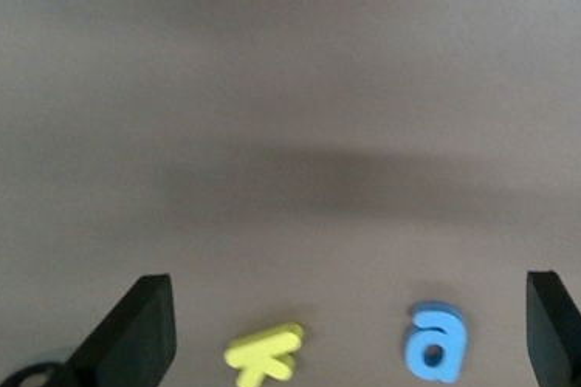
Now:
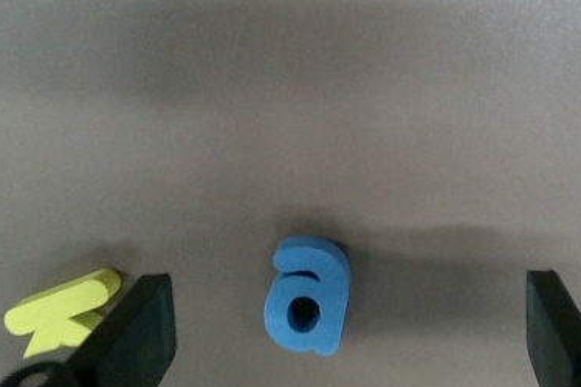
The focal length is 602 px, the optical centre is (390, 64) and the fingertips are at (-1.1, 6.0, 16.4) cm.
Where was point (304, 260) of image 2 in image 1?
[435, 320]
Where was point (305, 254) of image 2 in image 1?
[436, 316]
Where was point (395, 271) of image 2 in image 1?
[496, 326]
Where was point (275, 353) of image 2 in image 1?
[411, 380]
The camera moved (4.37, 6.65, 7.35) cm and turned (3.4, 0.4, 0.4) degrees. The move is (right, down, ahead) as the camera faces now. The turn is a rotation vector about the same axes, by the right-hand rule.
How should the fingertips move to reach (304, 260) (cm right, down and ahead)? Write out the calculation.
In image 1: (435, 320)
Lens distortion: small
Without the rotation = (435, 320) rotated by (-3.4, -0.4, -0.4) degrees = (434, 363)
Shift in x = 434 - 304 = 130 px
Pixels from centre = 434 - 390 = 44 px
Depth = (focal length * move right - pixels from centre * move ahead) / shift = (602 * 4.37 - 44 * 7.35) / 130 = (2630.74 - 323.4) / 130 = 2307.34 / 130 = 17.7 cm
Right of the camera = (x - centre x) * depth / focal length = (304 - 390) * 17.7 / 602 = -2.5 cm
Down from the camera = (y - centre y) * depth / focal length = (260 - 64) * 17.7 / 602 = 5.8 cm
From the fingertips = (right, down, depth) - fingertips = (-2.5, 5.8, 17.7) - (-1.1, 6.0, 16.4) = (-1.4, -0.2, 1.3) cm
Between the fingers? maybe
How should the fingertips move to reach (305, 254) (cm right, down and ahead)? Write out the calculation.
In image 1: (436, 316)
Lens distortion: small
Without the rotation = (436, 316) rotated by (-3.4, -0.4, -0.4) degrees = (435, 359)
Shift in x = 435 - 305 = 130 px
Pixels from centre = 435 - 390 = 45 px
Depth = (focal length * move right - pixels from centre * move ahead) / shift = (602 * 4.37 - 45 * 7.35) / 130 = (2630.74 - 330.75) / 130 = 2299.99 / 130 = 17.7 cm
Right of the camera = (x - centre x) * depth / focal length = (305 - 390) * 17.7 / 602 = -2.5 cm
Down from the camera = (y - centre y) * depth / focal length = (254 - 64) * 17.7 / 602 = 5.6 cm
From the fingertips = (right, down, depth) - fingertips = (-2.5, 5.6, 17.7) - (-1.1, 6.0, 16.4) = (-1.4, -0.4, 1.3) cm
Between the fingers? maybe
